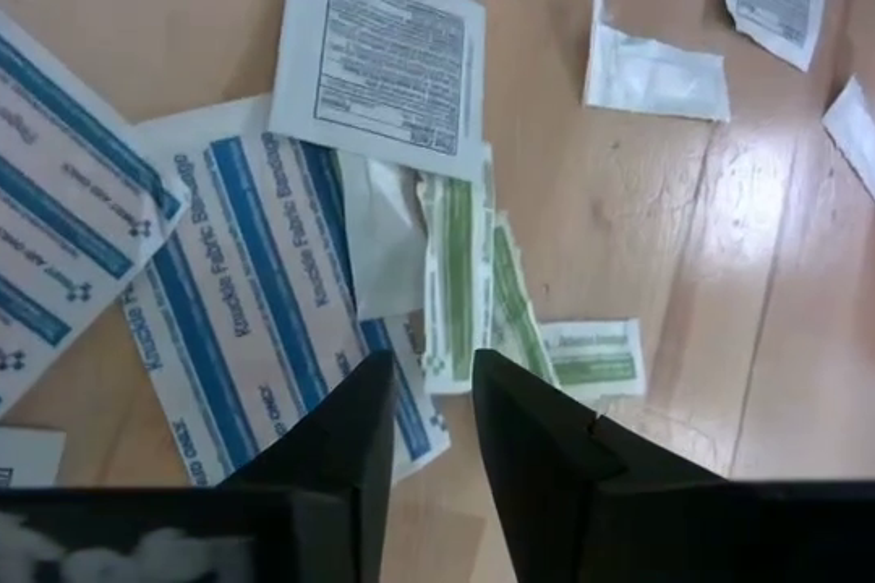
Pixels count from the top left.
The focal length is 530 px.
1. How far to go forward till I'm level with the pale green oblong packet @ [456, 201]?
32 millimetres
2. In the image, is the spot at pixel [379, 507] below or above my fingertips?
Below
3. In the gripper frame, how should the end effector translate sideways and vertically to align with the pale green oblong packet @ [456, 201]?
Right by 4 millimetres, up by 31 millimetres
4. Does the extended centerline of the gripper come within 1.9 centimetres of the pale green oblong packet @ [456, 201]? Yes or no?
No
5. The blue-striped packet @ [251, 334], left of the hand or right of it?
Left
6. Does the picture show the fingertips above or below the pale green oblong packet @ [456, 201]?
Below
